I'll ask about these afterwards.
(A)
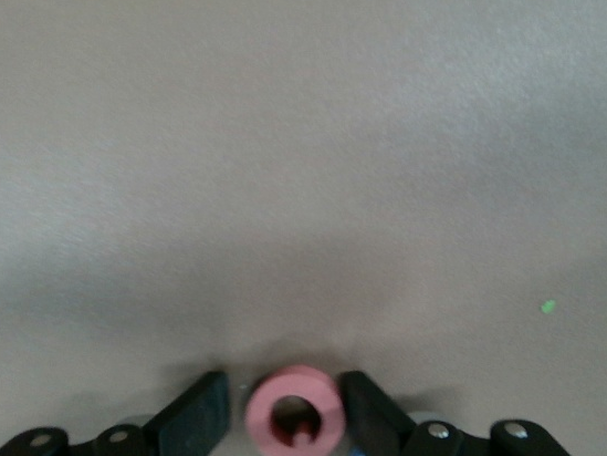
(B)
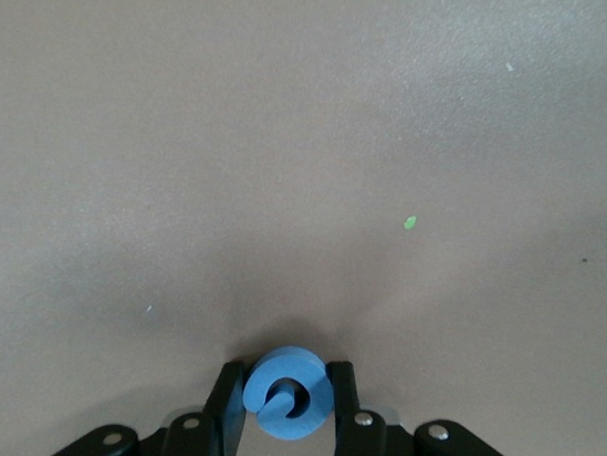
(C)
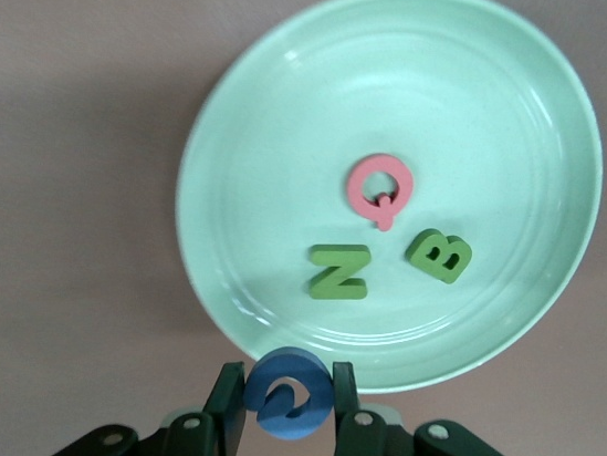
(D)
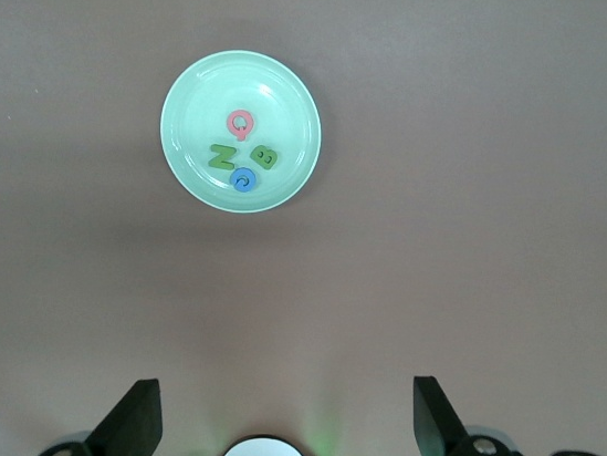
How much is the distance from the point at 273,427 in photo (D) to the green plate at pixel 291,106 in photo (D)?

About 51 cm

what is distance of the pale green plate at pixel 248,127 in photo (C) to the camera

About 19 cm

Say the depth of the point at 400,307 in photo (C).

About 24 cm

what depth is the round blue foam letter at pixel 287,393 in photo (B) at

About 15 cm

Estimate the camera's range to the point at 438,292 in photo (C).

About 24 cm

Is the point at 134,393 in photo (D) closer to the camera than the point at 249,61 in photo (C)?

Yes

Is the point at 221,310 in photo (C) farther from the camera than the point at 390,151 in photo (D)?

No

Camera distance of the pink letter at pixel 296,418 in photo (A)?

About 15 cm

